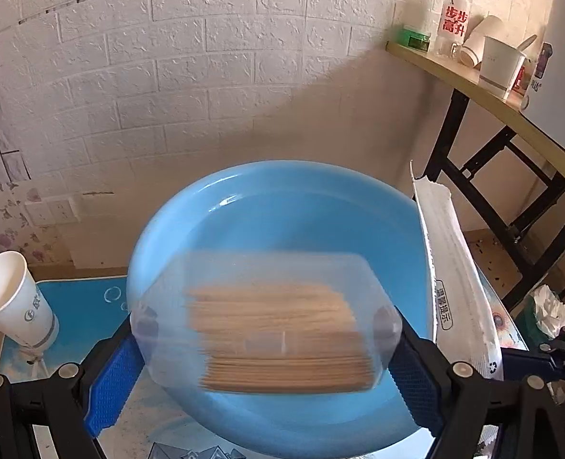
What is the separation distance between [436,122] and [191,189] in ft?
2.402

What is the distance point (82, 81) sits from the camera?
44.6 cm

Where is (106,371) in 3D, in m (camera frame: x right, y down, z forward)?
(-0.051, 0.042, 0.067)

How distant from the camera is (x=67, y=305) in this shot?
24.3 cm

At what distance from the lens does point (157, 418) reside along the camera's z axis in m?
0.184

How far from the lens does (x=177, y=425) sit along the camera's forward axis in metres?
0.183

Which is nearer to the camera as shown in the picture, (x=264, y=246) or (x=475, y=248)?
(x=264, y=246)

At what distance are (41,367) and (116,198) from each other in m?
0.565

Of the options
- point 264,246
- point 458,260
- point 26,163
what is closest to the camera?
point 458,260

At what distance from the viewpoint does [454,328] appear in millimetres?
124

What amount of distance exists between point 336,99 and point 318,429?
0.640 meters

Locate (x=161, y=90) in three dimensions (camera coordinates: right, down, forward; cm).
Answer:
(-24.4, -28.5, 51.8)

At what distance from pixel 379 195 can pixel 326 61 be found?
42.1 centimetres

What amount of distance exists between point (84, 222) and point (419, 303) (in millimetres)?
824

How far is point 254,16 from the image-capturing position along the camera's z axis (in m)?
0.452

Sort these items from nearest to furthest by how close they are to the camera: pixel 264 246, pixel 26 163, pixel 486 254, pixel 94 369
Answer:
pixel 94 369
pixel 264 246
pixel 26 163
pixel 486 254

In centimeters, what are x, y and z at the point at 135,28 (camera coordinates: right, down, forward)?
(-27.2, -38.1, 41.0)

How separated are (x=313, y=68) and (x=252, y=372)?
610 millimetres

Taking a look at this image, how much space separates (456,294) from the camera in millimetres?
134

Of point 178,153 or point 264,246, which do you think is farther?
point 178,153

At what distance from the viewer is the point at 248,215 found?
0.285 meters

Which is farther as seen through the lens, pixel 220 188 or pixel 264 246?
pixel 264 246

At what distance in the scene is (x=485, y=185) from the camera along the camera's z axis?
56.1 centimetres
